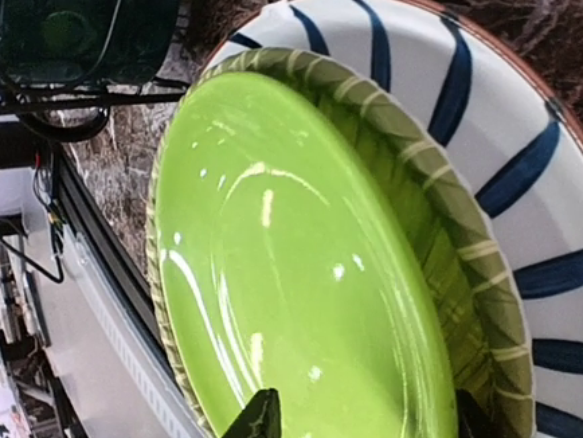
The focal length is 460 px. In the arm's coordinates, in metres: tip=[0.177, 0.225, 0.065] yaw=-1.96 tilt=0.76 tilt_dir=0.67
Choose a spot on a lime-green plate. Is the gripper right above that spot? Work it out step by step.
Lime-green plate: at (294, 288)
Where the gripper would land: (477, 328)
Gap right in the picture ≈ -0.048 m
Gap up in the picture ≈ 0.013 m
Picture right, in the arm's axes = (cos(yaw), sin(yaw)) = (cos(-1.96), sin(-1.96)) = (-0.379, -0.925)
Picture up, in the arm's axes = (-sin(yaw), cos(yaw)) = (0.925, -0.379)
Move = gap right × picture right + gap up × picture up = -0.048 × (-0.379, -0.925) + 0.013 × (0.925, -0.379) = (0.030, 0.039) m
Goal = tip + move = (0.177, 0.225) + (0.030, 0.039) = (0.207, 0.264) m
Length of the move = √(0.030² + 0.039²) = 0.049 m
Lined up (within 0.02 m)? 0.049 ≥ 0.02, so no
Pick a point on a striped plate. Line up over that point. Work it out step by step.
Striped plate: at (532, 167)
Where the gripper would land: (477, 328)
Gap right in the picture ≈ 0.022 m
Gap up in the picture ≈ 0.053 m
Picture right, in the arm's axes = (cos(yaw), sin(yaw)) = (cos(-1.96), sin(-1.96)) = (-0.379, -0.925)
Picture up, in the arm's axes = (-sin(yaw), cos(yaw)) = (0.925, -0.379)
Move = gap right × picture right + gap up × picture up = 0.022 × (-0.379, -0.925) + 0.053 × (0.925, -0.379) = (0.041, -0.040) m
Goal = tip + move = (0.177, 0.225) + (0.041, -0.040) = (0.218, 0.185) m
Length of the move = √(0.041² + (-0.040)²) = 0.057 m
Already lined up (within 0.02 m)? 0.057 ≥ 0.02, so no
